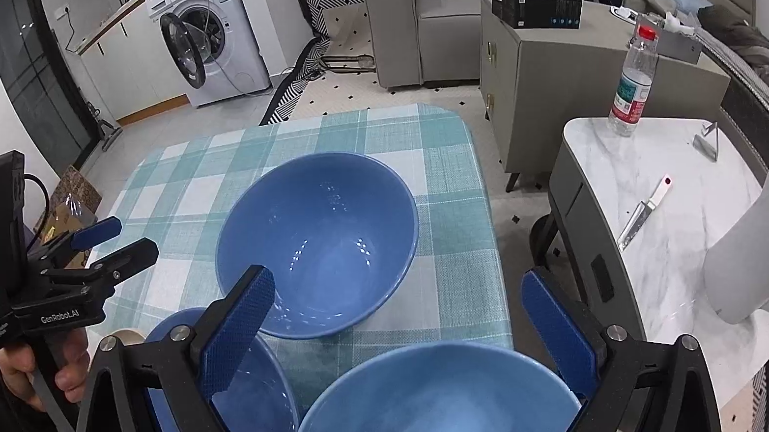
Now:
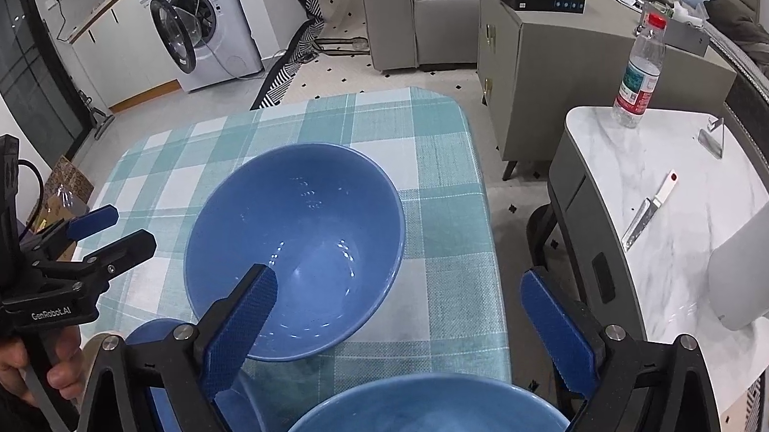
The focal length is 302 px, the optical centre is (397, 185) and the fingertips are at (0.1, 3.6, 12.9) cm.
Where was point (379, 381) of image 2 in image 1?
[394, 350]
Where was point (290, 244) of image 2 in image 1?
[312, 242]
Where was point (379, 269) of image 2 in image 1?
[393, 263]
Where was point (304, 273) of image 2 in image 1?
[323, 269]
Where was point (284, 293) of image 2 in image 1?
[302, 287]
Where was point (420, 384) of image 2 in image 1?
[431, 351]
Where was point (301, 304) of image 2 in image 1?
[319, 295]
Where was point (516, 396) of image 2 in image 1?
[521, 363]
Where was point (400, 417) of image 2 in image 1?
[415, 383]
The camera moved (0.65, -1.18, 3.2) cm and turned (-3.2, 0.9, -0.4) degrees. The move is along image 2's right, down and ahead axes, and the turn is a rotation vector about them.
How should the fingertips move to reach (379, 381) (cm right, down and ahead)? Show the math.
Match in image 1: (394, 350)
Lens distortion: too large to triangulate
Depth ≈ 12.4 cm
Right of the camera ≈ -0.9 cm
Down from the camera ≈ 9.5 cm
From the fingertips = (right, down, depth) - fingertips = (-0.9, 9.5, 12.4) - (0.1, 3.6, 12.9) = (-1.0, 5.9, -0.5) cm
Between the fingers? no
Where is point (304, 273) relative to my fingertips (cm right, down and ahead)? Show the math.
Match in image 1: (323, 269)
Lens distortion: too large to triangulate
Depth ≈ 24.6 cm
Right of the camera ≈ -8.1 cm
Down from the camera ≈ 7.7 cm
From the fingertips = (right, down, depth) - fingertips = (-8.1, 7.7, 24.6) - (0.1, 3.6, 12.9) = (-8.2, 4.1, 11.7) cm
Between the fingers? no
